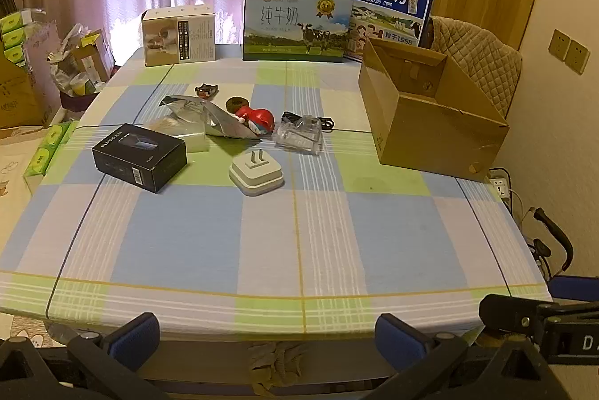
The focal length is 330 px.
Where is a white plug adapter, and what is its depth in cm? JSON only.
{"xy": [256, 172], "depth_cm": 44.2}
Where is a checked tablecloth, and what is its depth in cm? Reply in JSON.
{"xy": [286, 237], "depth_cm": 40.8}
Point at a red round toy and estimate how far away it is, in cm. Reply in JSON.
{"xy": [259, 119], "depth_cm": 52.7}
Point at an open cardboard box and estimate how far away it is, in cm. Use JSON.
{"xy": [429, 112], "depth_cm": 43.7}
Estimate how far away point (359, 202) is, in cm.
46.0
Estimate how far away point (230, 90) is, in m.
0.658
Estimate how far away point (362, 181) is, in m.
0.491
